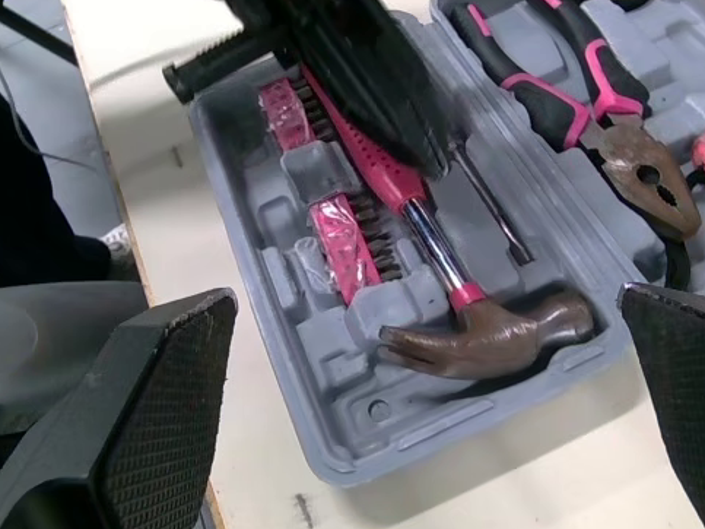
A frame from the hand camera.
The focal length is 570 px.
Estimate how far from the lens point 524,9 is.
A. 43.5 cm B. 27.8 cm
B
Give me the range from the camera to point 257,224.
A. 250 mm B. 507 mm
A
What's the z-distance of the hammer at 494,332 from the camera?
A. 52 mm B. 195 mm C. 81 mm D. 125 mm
B
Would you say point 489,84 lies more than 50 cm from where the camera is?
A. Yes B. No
B
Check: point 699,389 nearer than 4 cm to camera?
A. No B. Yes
A
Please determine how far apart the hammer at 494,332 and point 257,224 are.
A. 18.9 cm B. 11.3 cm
B
